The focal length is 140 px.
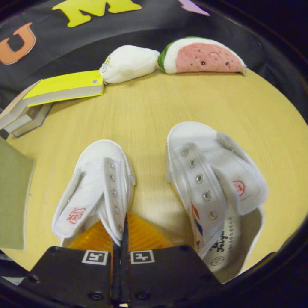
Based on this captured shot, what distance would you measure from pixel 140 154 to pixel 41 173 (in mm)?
221

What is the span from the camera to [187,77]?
1.083ft

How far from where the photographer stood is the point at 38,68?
0.359 meters

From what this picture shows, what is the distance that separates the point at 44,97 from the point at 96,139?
0.892ft

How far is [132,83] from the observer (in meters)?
0.352

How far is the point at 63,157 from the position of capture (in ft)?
0.771

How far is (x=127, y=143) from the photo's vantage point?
227 millimetres

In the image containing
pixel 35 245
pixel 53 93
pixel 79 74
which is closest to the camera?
pixel 35 245

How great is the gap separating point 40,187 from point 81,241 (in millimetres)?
214

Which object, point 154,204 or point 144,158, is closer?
point 154,204

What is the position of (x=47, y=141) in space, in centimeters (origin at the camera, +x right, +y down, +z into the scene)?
(-26.9, -3.9, 27.5)

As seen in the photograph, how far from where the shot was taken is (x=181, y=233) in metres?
0.138

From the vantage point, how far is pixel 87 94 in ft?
1.095

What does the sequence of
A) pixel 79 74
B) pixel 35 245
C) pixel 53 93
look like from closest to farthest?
pixel 35 245
pixel 53 93
pixel 79 74

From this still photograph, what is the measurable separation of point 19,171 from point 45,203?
4.04 inches

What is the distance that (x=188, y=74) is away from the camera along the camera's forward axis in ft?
1.104

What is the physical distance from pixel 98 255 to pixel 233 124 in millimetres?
272

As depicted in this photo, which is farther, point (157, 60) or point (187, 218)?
point (157, 60)

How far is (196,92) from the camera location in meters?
0.280

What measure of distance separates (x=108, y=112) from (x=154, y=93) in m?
0.120

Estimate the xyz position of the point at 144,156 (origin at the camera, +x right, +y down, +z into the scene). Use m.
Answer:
(-0.014, 0.004, 0.209)

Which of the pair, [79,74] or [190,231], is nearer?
[190,231]

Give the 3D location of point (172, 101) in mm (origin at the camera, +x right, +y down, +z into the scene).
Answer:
(46, -127, 272)
